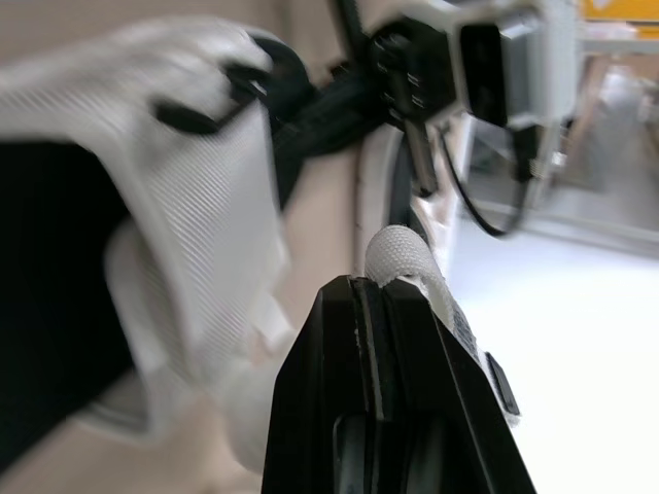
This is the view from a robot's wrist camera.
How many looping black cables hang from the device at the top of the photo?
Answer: There is one looping black cable.
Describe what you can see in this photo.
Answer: A black gripper points up from the bottom of the view, with a rounded, textured light grey item at its tip. On the left is blurry white textured fabric next to a very dark area, and at the top is a black and white mechanical device with a cable. A bright white surface fills the lower right, with some blurry items behind it.
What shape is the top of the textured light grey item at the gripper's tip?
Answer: Rounded, like a dome
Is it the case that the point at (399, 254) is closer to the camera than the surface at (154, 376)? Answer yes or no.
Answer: Yes
